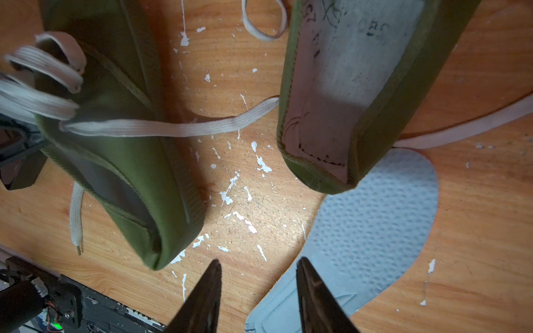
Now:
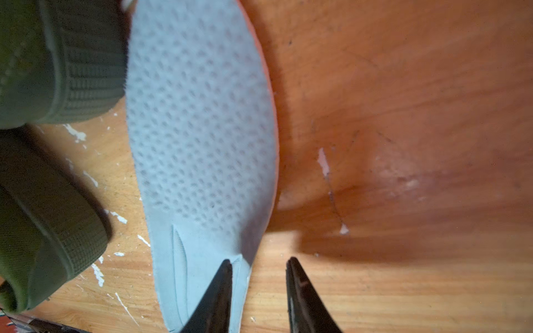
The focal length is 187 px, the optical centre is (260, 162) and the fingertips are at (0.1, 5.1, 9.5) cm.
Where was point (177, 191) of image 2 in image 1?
[331, 239]
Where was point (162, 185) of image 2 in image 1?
[324, 232]
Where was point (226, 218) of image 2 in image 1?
[358, 268]
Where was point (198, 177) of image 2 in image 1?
[352, 238]
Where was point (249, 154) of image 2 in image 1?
[398, 246]
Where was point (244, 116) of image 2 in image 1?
[408, 228]
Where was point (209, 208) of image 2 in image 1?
[347, 258]
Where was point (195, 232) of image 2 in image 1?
[326, 267]
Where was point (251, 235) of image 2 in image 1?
[368, 285]
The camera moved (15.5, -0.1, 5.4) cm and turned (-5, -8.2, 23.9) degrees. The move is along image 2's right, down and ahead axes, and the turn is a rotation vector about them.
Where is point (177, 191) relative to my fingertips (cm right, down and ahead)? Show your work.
Same point in image 1: (331, 239)
Lens distortion: small
Without the rotation = (331, 239) rotated by (5, 8.2, -23.9) degrees = (385, 184)
Disparity in x = 385 - 177 = 208 px
Pixels from centre = 385 - 260 = 125 px
Depth = (focal length * move right - pixels from centre * move ahead) / disparity = (187 * 15.5 - 125 * 5.4) / 208 = (2898.5 - 675) / 208 = 2223.5 / 208 = 10.7 cm
Right of the camera = (x - centre x) * depth / focal length = (177 - 260) * 10.7 / 187 = -4.7 cm
Down from the camera = (y - centre y) * depth / focal length = (191 - 162) * 10.7 / 187 = 1.7 cm
Offset = (right, down, depth) - fingertips = (-4.7, 1.7, 10.7) - (0.1, 5.1, 9.5) = (-4.8, -3.4, 1.2) cm
Is that point where the fingertips would close? no
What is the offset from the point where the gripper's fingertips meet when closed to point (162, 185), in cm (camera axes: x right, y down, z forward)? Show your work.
Same point in image 1: (324, 232)
Lens distortion: small
Without the rotation = (324, 232) rotated by (5, 8.2, -23.9) degrees = (374, 180)
Disparity in x = 374 - 162 = 212 px
Pixels from centre = 374 - 260 = 114 px
Depth = (focal length * move right - pixels from centre * move ahead) / disparity = (187 * 15.5 - 114 * 5.4) / 212 = (2898.5 - 615.6) / 212 = 2282.9 / 212 = 10.8 cm
Right of the camera = (x - centre x) * depth / focal length = (162 - 260) * 10.8 / 187 = -5.7 cm
Down from the camera = (y - centre y) * depth / focal length = (185 - 162) * 10.8 / 187 = 1.3 cm
Offset = (right, down, depth) - fingertips = (-5.7, 1.3, 10.8) - (0.1, 5.1, 9.5) = (-5.8, -3.8, 1.3) cm
Is that point where the fingertips would close? no
